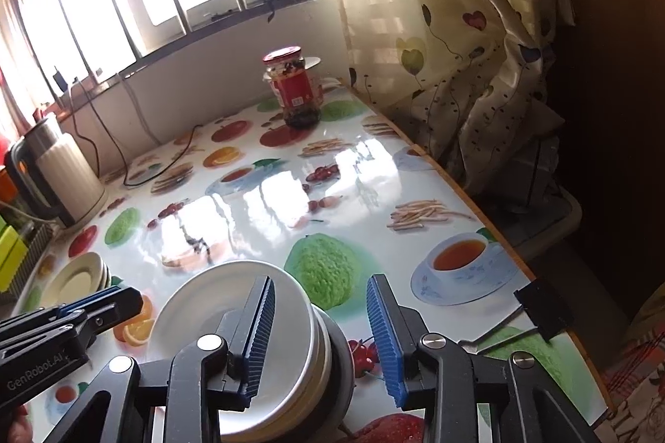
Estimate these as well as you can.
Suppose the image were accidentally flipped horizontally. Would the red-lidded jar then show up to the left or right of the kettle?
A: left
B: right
A
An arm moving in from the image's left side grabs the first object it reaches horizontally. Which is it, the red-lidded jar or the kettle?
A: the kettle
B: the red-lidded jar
A
